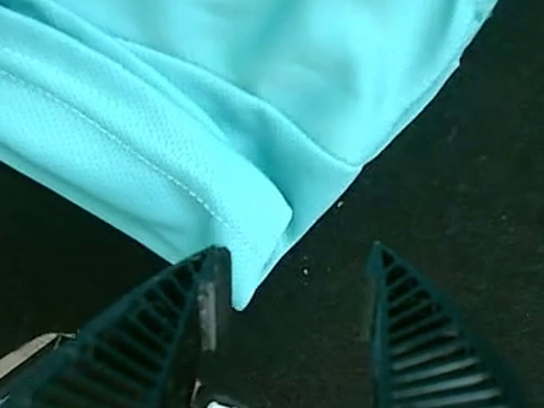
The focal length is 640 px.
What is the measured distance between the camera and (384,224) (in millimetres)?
191

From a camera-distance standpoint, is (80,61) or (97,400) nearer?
(97,400)

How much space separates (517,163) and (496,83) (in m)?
0.025

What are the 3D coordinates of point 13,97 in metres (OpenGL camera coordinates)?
(-0.063, 0.026, -0.153)

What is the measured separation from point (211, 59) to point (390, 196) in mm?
67

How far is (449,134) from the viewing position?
0.177 meters

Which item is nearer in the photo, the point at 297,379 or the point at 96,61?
the point at 96,61

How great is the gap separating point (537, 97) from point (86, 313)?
151 mm

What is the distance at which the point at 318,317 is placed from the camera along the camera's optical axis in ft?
0.680

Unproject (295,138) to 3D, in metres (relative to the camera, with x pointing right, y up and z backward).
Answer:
(0.006, 0.016, -0.159)

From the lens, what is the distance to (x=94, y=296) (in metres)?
0.207

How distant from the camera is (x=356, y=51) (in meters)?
0.149

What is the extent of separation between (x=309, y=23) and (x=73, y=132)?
2.48 inches

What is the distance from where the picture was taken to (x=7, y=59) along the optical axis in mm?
150

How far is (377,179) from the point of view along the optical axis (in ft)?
0.604

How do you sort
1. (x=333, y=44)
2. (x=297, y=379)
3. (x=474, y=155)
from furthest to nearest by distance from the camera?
(x=297, y=379) → (x=474, y=155) → (x=333, y=44)

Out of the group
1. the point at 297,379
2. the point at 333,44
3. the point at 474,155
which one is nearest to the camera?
the point at 333,44

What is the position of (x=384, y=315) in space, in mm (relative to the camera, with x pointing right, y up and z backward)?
(18, -18, -107)

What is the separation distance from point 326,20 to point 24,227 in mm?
113

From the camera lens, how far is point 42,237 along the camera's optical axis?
0.197 meters

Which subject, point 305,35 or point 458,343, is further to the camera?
point 305,35

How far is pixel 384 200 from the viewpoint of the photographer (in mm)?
187
